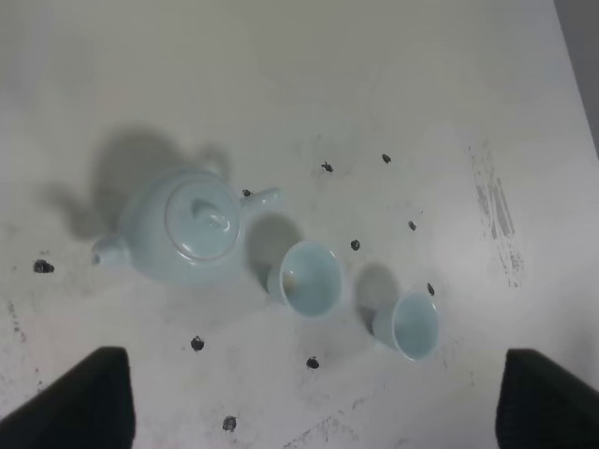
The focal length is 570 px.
Operator: Suppose the cup stays put and the domed lid is blown away from it. Would the domed lid drift to the right in the photo?
Robot: No
Operator: After mirroring the image left-to-right, would the teapot sit to the right or left of the cup?
Robot: Right
Operator: Which way should the domed lid slide to reach the nearer side edge of the photo, left or right?
Robot: Left
Operator: If this image were displayed normally, would the teapot show up on the left or right half?
Robot: Left
